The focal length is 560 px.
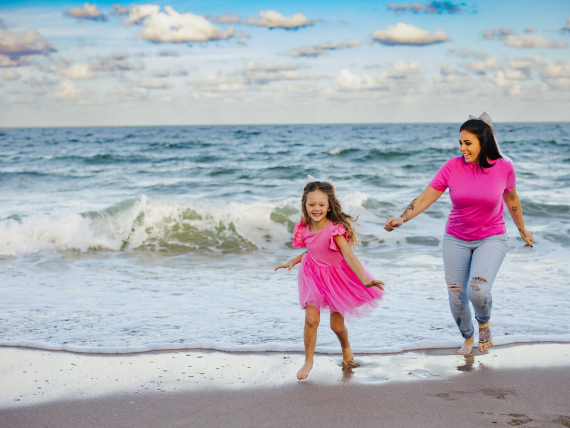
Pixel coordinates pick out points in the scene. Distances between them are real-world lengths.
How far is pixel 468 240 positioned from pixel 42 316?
4.06 m

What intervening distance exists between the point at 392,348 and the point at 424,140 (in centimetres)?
3629

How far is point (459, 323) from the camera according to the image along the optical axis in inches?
169

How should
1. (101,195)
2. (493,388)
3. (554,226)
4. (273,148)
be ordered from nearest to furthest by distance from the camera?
(493,388), (554,226), (101,195), (273,148)

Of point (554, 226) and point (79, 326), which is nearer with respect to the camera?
point (79, 326)

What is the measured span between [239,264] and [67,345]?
13.0ft

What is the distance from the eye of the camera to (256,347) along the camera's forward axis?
14.8 ft

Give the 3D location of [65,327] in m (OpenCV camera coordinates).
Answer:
(-2.00, 1.03, 5.18)

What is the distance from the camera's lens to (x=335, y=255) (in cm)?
404

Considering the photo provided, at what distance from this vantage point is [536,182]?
17.3 m

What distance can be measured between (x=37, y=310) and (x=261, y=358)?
275 centimetres

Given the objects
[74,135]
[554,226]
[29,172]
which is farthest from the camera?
[74,135]

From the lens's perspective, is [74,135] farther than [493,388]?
Yes

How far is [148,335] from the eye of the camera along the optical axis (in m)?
4.90

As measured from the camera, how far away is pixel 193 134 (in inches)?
2085

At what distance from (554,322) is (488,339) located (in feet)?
3.90

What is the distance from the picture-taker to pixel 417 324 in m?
5.09

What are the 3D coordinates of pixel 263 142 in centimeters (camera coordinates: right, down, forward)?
(-143, -468, 3694)

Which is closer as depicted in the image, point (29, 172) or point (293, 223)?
point (293, 223)

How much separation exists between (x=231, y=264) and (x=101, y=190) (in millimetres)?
9969

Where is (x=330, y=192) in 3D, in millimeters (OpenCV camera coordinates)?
(318, -150, 3965)

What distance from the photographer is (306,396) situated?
11.9 feet

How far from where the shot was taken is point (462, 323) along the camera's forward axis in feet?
14.1
